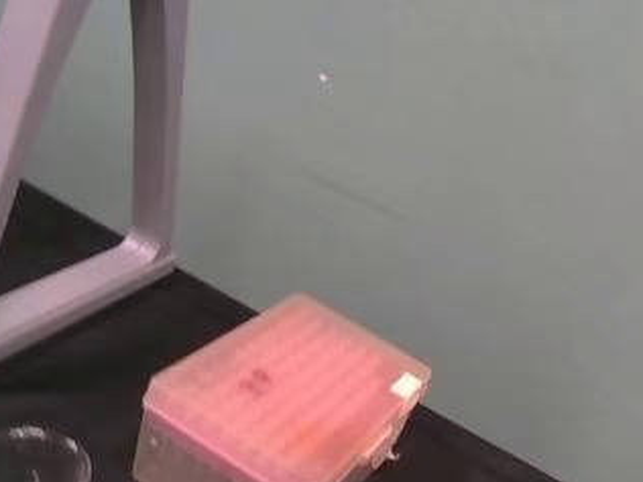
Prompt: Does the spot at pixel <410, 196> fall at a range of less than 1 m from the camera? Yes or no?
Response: Yes.

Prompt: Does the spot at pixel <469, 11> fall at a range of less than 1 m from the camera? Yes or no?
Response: Yes.

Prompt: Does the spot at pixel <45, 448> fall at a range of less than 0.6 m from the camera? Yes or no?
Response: Yes.

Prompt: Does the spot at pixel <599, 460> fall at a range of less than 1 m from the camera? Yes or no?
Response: Yes.

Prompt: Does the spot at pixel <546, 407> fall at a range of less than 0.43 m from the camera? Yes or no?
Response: No.

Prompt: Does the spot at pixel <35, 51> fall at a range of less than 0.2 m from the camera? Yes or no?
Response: No.

